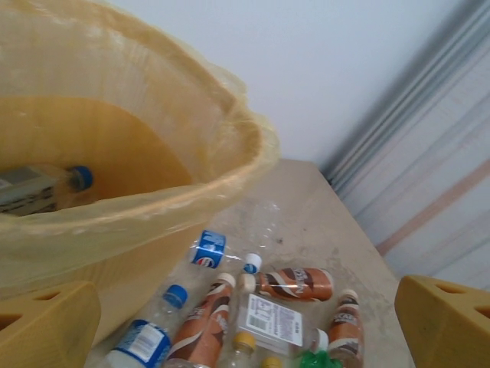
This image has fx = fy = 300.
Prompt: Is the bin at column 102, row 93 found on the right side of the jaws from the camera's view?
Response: no

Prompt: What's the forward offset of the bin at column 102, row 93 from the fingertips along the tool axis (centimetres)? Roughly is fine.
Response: 29 cm

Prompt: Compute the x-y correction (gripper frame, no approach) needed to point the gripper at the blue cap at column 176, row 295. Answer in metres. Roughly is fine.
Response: 0.09 m to the left, then 0.24 m down

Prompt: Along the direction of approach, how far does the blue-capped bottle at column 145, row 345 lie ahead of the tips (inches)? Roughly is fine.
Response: 6 in

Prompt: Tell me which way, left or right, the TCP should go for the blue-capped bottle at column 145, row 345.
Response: left

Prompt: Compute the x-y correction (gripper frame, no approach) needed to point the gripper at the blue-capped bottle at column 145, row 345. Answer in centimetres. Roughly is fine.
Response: 11 cm to the left, then 23 cm down

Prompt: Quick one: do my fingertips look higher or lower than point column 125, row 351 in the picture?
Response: higher

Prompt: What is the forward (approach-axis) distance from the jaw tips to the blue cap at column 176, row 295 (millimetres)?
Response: 223 mm

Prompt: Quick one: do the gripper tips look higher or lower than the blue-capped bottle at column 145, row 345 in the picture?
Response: higher

